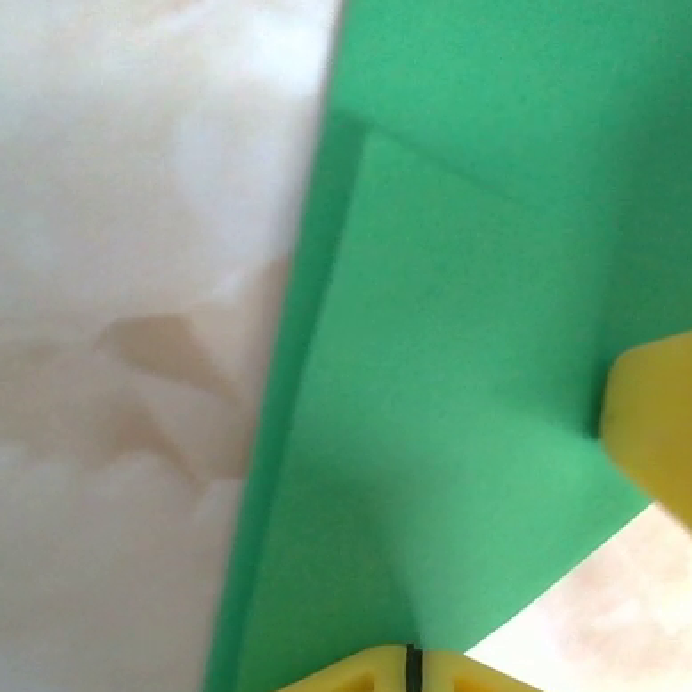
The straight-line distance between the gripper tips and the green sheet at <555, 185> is 7.0 centimeters.
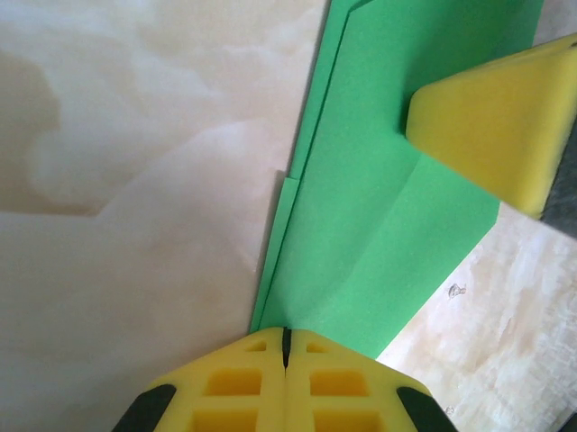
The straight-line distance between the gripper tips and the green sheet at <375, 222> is 4.4 centimeters.
